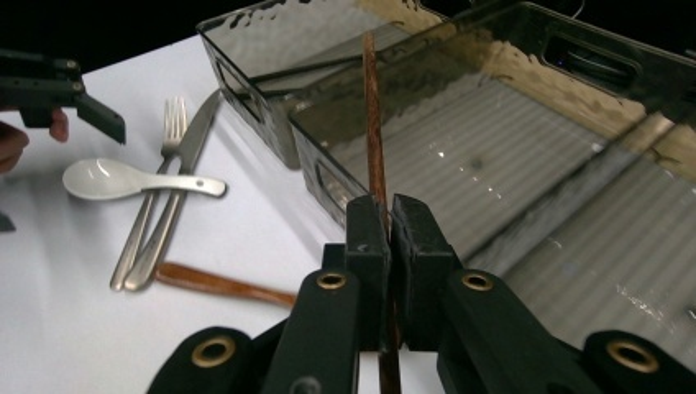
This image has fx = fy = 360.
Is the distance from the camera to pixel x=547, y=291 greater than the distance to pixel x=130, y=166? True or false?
false

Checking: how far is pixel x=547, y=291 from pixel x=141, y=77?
47.3 cm

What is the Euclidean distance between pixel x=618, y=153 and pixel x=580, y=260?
7.5 cm

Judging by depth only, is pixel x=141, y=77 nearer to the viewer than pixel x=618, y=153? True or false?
false

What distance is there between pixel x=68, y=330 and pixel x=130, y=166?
15.3 cm

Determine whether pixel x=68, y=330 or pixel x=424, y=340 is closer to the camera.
pixel x=424, y=340

